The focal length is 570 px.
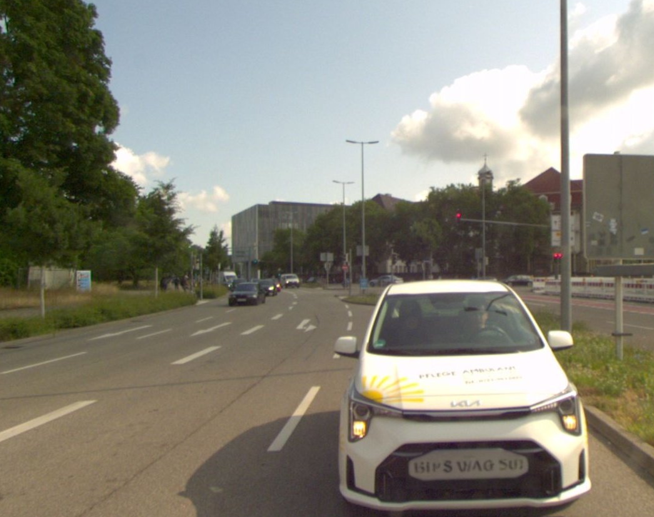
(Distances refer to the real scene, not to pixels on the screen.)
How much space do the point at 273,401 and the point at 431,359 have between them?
4.19m

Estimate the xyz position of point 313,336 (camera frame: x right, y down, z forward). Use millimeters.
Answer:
(-220, 2262, 16619)

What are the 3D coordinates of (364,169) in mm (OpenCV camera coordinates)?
(3483, -7064, 45672)

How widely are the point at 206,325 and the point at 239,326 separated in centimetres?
175

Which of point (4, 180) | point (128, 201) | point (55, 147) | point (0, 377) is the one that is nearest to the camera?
point (0, 377)

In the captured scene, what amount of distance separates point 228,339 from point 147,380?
6530mm

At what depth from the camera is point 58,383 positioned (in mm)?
10647

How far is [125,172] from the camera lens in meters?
35.2

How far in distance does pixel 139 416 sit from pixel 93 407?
1.10 metres

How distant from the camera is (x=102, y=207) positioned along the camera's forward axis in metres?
36.4

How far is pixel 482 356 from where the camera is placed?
480 cm

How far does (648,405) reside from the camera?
5.96 m

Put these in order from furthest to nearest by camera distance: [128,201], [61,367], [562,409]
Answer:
[128,201] → [61,367] → [562,409]

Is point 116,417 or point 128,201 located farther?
point 128,201

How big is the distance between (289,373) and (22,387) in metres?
4.45

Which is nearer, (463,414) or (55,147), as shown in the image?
(463,414)

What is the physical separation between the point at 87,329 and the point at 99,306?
339cm

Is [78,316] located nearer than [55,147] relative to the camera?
Yes

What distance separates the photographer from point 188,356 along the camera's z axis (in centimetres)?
1346

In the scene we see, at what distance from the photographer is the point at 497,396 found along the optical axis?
3425 mm

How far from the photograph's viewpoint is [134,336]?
19328mm

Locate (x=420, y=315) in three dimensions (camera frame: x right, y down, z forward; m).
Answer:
(0.80, 0.47, 4.57)

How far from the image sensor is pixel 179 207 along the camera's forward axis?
104 feet
